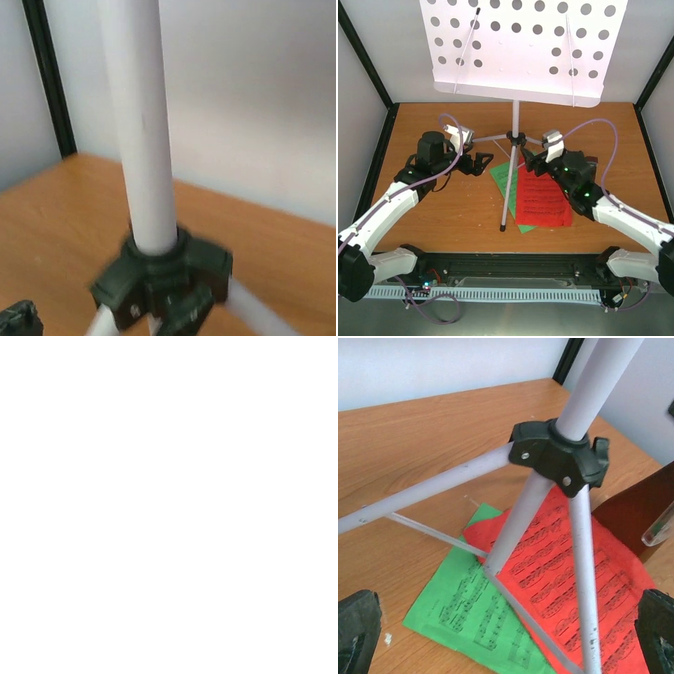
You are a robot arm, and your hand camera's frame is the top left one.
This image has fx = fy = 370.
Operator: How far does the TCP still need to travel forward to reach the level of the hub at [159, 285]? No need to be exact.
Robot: 2 in
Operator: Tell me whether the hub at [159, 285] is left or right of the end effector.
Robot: left
